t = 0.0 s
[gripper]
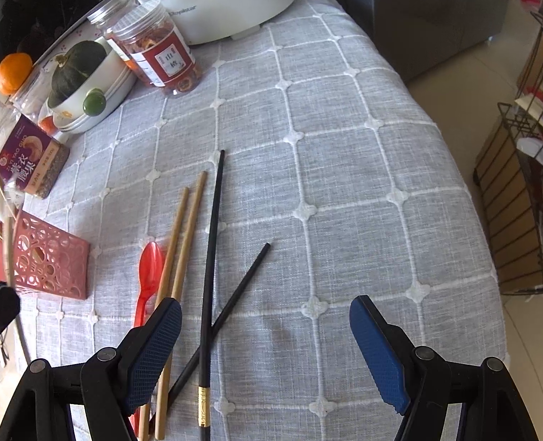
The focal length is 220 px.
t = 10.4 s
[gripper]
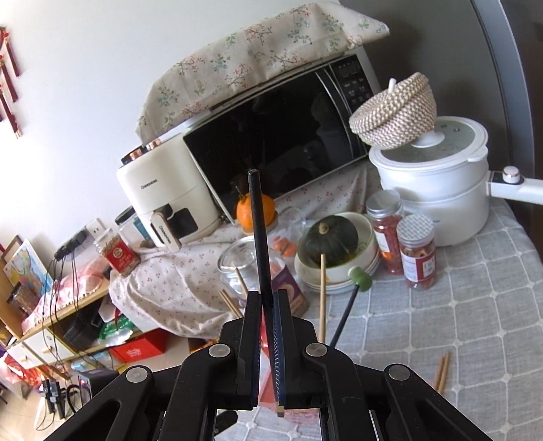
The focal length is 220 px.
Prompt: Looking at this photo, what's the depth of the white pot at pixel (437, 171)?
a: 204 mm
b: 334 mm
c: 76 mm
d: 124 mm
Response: b

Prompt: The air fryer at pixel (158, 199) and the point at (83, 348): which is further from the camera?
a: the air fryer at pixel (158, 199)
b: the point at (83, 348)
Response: b

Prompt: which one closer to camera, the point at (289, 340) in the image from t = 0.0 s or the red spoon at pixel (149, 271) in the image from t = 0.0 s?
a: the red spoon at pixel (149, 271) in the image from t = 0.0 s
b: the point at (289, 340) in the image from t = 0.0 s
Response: b

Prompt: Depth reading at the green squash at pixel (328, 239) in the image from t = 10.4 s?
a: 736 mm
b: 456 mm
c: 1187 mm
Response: b

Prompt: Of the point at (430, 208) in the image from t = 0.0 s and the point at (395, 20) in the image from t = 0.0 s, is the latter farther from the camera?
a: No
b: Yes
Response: b

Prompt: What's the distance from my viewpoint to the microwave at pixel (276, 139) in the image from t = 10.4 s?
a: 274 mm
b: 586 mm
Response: b

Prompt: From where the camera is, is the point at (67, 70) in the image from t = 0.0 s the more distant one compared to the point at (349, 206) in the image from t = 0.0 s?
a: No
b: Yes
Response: b

